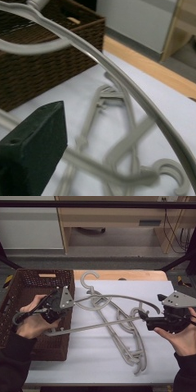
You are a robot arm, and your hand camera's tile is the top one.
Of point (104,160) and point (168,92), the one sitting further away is point (168,92).
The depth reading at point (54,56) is 16 inches.
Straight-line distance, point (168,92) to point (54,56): 11 inches.
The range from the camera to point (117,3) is 65 inches.
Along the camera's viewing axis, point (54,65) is 16 inches out.
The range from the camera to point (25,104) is 16 inches.
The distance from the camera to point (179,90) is 20 inches.
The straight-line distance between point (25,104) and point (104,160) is 8 inches.
